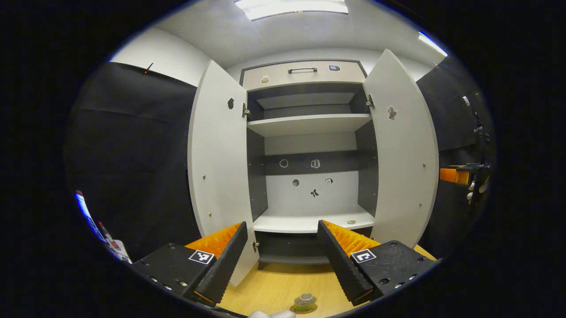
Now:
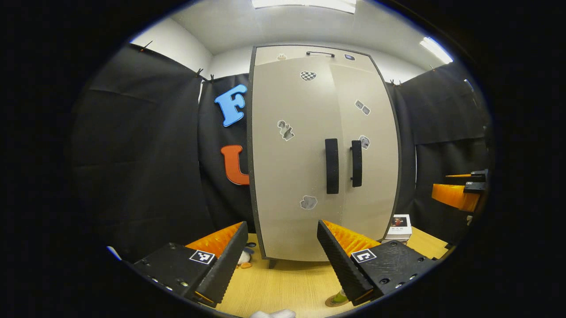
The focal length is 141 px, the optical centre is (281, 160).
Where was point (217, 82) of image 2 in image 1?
hidden
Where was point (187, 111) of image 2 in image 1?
hidden
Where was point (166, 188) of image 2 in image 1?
[180, 195]
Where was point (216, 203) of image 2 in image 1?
hidden
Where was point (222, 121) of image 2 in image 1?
hidden
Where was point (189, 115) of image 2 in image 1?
hidden
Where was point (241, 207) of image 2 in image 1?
hidden
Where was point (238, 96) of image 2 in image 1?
hidden
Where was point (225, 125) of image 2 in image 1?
hidden
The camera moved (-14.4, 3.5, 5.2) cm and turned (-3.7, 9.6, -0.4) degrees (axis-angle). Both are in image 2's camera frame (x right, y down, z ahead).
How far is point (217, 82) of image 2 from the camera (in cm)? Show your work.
In image 1: hidden, so can't triangulate
Depth: about 99.8 cm
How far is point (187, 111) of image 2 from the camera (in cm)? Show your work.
In image 1: hidden, so can't triangulate
Depth: about 82.5 cm
